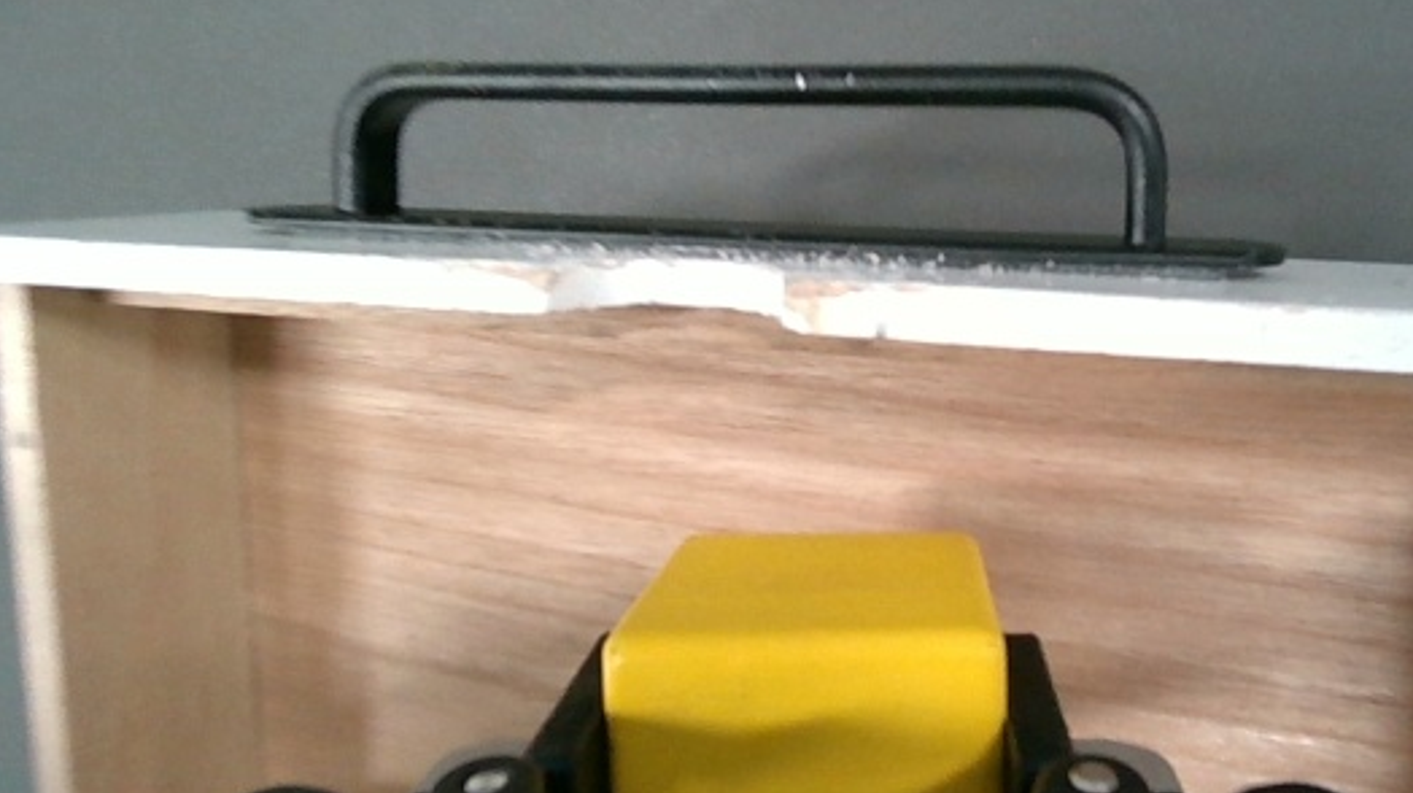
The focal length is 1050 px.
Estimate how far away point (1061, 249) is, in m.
0.18
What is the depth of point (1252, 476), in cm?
21.5
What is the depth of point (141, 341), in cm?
23.0
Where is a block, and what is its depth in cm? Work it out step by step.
Location: (807, 686)
Opposite edges: (613, 755), (999, 755)
Size in the image = 999 - 613 = 386 px
Actual size ≈ 4.8 cm
Distance = focal length × actual size / size in the image = 1050 × 4.8 / 386 = 13.1 cm
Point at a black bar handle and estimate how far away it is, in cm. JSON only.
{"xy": [376, 111], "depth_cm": 20.3}
